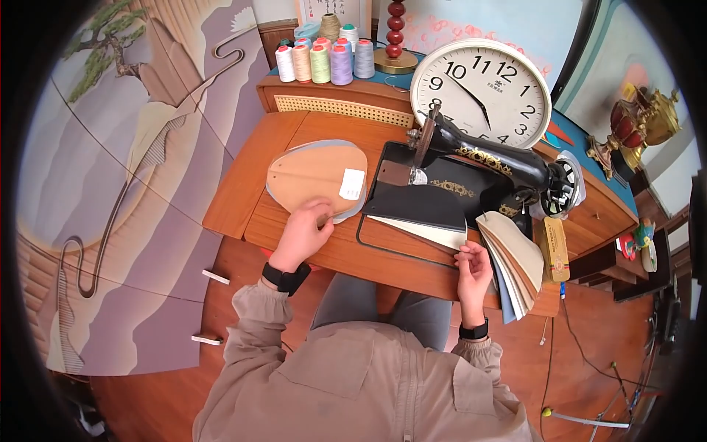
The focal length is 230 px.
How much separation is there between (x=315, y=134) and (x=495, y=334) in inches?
53.39

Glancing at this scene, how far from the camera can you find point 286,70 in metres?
0.478

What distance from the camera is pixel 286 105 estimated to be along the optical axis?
606 mm

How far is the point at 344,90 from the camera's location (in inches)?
20.40

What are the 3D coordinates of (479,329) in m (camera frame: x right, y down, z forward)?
(0.216, 0.188, 0.345)

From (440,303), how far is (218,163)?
44.33 inches

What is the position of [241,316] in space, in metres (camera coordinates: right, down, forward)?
(-0.198, 0.147, 0.318)

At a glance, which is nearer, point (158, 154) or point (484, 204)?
point (484, 204)

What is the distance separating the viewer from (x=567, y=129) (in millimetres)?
490

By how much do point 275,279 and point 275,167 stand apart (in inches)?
10.51

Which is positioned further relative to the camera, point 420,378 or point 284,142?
point 284,142

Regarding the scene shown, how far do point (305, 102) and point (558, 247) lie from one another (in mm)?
787

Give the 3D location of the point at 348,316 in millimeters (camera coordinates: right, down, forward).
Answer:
(-37, 248, 603)

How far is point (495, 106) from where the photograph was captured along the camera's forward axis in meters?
0.376

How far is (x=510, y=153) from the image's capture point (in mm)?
337

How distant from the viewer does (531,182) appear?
34.0 centimetres

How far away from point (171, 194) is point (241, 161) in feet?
1.565

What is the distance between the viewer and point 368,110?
559 mm

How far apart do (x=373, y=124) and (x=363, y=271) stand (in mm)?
387

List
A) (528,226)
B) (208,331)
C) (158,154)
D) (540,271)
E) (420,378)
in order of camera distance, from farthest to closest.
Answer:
(208,331) → (158,154) → (528,226) → (540,271) → (420,378)

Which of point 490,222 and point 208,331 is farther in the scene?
point 208,331

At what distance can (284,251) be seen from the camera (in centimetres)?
35.7

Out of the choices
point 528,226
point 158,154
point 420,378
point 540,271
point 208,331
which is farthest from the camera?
point 208,331
